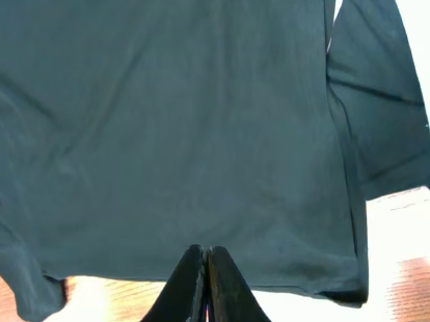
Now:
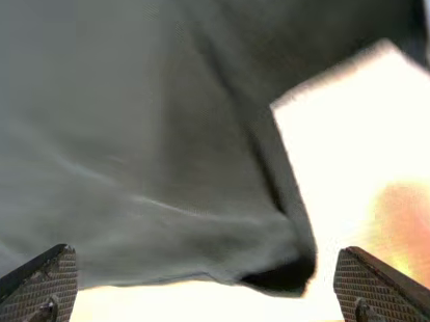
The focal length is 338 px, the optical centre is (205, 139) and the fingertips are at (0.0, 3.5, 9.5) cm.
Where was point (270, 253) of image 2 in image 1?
[342, 282]
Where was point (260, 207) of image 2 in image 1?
[344, 249]
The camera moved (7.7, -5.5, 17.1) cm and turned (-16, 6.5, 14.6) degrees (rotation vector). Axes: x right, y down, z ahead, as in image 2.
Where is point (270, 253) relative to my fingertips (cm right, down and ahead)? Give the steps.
Match in image 1: (342, 282)
Lens distortion: small
Corrected for the turn = (342, 282) rotated by (16, -6.5, -14.6) degrees = (310, 148)
Shift in y = 148 - 253 = -105 px
Pixels from centre = 148 - 139 = 9 px
Depth = (focal length × move down - pixels from centre × move ahead) / shift = (338 × (-5.5) - 9 × 17.1) / (-105) = (-1859 - 153.9) / (-105) = -2012.9 / (-105) = 19.2 cm
Right of the camera = (x - centre x) × depth / focal length = (270 - 205) × 19.2 / 338 = 3.7 cm
Down from the camera = (y - centre y) × depth / focal length = (253 - 139) × 19.2 / 338 = 6.5 cm
From the fingertips = (right, down, depth) - fingertips = (3.7, 6.5, 19.2) - (0.0, 3.5, 9.5) = (3.7, 3.0, 9.7) cm
Would the fingertips close on that exact spot? no
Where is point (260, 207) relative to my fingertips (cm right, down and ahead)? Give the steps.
Match in image 1: (344, 249)
Lens distortion: small
Corrected for the turn = (344, 249) rotated by (16, -6.5, -14.6) degrees = (307, 119)
Shift in y = 119 - 207 = -88 px
Pixels from centre = 119 - 139 = -20 px
Depth = (focal length × move down - pixels from centre × move ahead) / shift = (338 × (-5.5) - (-20) × 17.1) / (-88) = (-1859 - (-342)) / (-88) = -1517 / (-88) = 17.2 cm
Right of the camera = (x - centre x) × depth / focal length = (260 - 205) × 17.2 / 338 = 2.8 cm
Down from the camera = (y - centre y) × depth / focal length = (207 - 139) × 17.2 / 338 = 3.5 cm
From the fingertips = (right, down, depth) - fingertips = (2.8, 3.5, 17.2) - (0.0, 3.5, 9.5) = (2.8, 0.0, 7.7) cm
Would the fingertips close on that exact spot? no
